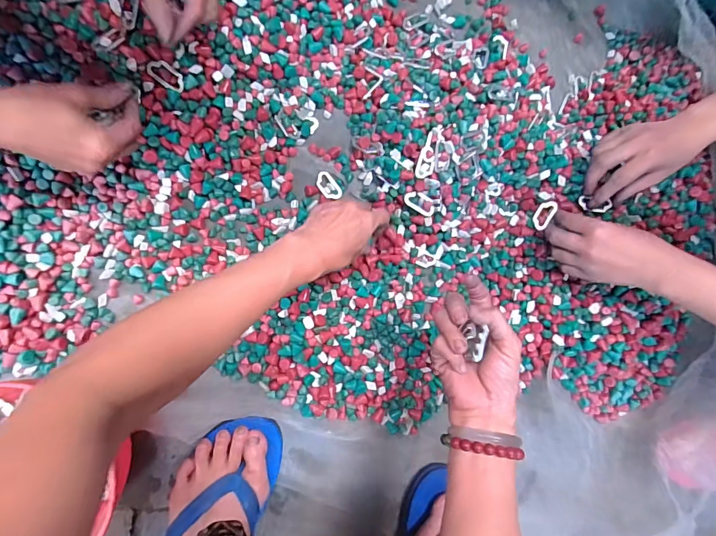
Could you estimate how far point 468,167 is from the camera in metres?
0.500

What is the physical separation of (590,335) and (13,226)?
0.683 metres

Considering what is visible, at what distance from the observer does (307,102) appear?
502 millimetres

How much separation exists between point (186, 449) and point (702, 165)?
741 mm

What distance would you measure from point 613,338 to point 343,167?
0.411 m

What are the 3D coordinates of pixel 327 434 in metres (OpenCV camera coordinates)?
(-0.037, 0.202, 0.497)

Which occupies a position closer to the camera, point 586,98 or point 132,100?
point 132,100

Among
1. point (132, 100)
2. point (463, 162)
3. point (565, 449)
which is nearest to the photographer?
point (132, 100)

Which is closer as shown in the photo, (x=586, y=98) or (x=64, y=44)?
(x=64, y=44)

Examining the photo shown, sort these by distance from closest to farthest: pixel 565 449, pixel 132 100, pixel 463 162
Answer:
pixel 132 100 < pixel 463 162 < pixel 565 449

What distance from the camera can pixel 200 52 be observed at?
0.440 m

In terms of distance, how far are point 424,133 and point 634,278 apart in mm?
287

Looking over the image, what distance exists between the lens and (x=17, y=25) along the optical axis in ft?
1.375

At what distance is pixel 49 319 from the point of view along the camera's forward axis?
0.443m

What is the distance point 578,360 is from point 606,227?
0.196m

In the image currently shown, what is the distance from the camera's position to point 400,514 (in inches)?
19.99

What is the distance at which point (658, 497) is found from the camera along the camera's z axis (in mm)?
539

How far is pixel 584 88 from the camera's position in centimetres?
57.0

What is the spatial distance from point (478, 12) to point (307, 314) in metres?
0.459

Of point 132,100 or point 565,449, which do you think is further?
point 565,449

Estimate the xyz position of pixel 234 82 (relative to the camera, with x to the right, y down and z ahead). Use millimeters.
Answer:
(-137, -207, 457)

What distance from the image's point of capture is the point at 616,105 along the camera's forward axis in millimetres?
553

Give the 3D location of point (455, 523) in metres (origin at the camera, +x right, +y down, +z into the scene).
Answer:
(0.079, 0.208, 0.334)
